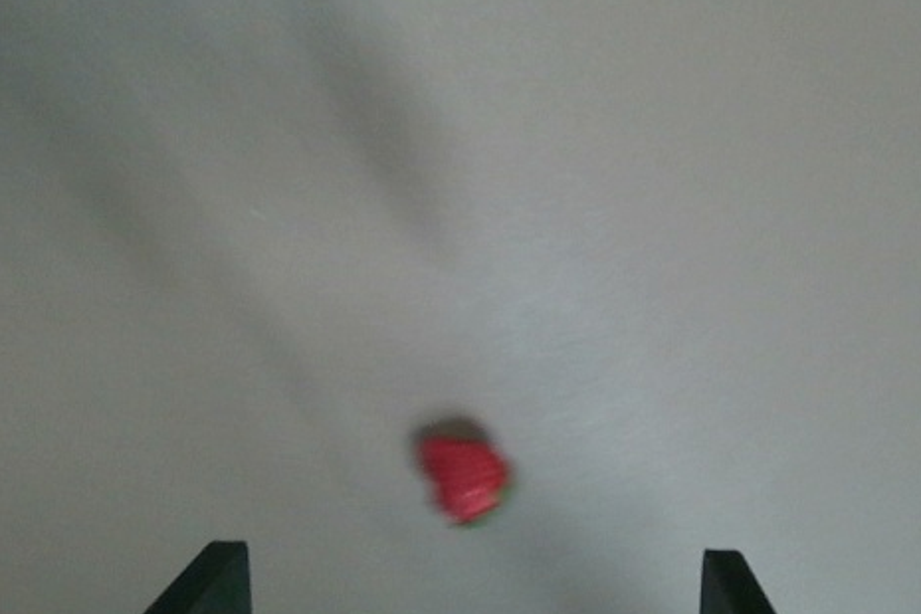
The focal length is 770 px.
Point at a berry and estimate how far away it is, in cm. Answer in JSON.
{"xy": [464, 480], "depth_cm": 27.8}
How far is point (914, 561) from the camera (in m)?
0.350
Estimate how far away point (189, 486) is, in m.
0.272
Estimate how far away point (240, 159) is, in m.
0.248
